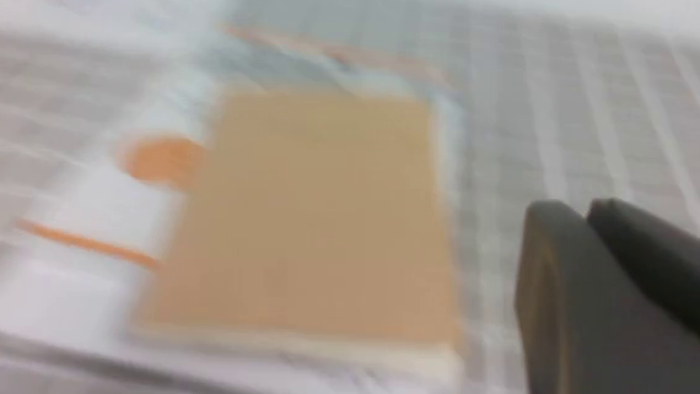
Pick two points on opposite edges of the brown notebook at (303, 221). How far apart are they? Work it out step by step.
Physical span ~ 13.3 cm
Edge pixels: (184, 205), (448, 241)
Span in pixels = sqrt((448 - 184)**2 + (241 - 205)**2) = 266 px
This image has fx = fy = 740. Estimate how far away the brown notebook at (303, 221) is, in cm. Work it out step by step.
Distance from the camera = focal length * physical span / span in pixels = 740 * 13.3 / 266 = 37.0 cm
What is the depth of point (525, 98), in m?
0.598
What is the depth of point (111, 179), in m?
0.399
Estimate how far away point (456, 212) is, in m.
0.465
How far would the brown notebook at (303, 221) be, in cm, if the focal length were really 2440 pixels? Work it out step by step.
Distance from the camera = focal length * physical span / span in pixels = 2440 * 13.3 / 266 = 122.0 cm
